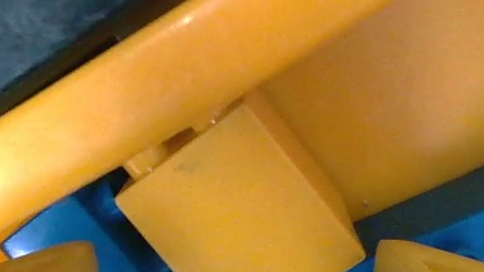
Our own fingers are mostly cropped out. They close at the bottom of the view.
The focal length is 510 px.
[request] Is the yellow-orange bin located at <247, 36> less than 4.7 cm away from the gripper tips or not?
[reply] no
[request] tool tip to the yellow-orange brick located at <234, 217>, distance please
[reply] 9 mm from the fingertips.
